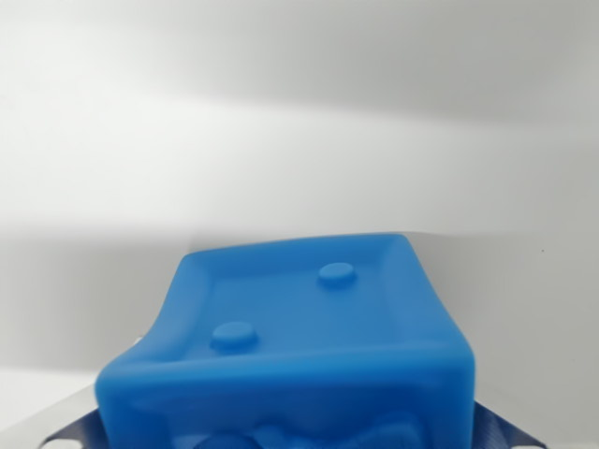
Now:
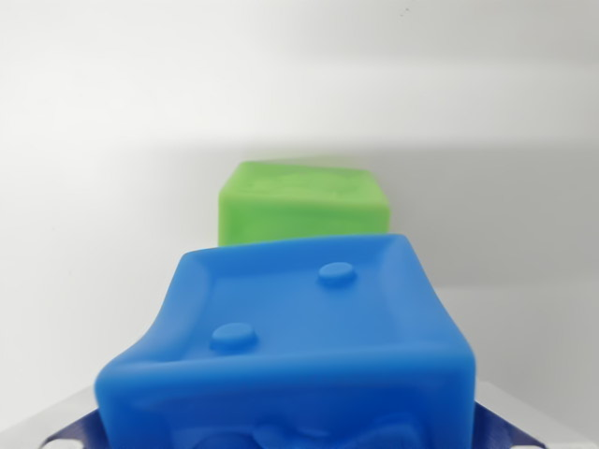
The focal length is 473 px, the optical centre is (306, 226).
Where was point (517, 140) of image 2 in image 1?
out of view
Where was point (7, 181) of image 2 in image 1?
out of view
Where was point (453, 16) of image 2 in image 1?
out of view
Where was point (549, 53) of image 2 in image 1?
out of view
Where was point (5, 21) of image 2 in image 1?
out of view
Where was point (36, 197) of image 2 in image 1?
out of view
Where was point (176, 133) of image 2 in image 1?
out of view
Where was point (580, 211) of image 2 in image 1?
out of view
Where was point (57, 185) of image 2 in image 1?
out of view
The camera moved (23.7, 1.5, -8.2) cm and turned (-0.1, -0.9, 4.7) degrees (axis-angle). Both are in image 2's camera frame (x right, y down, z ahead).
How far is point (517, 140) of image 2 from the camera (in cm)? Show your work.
In image 1: out of view, so can't triangulate
Estimated depth ≈ 18.7 cm
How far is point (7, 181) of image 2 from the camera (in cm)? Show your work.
In image 1: out of view, so can't triangulate
Estimated depth ≈ 19.2 cm
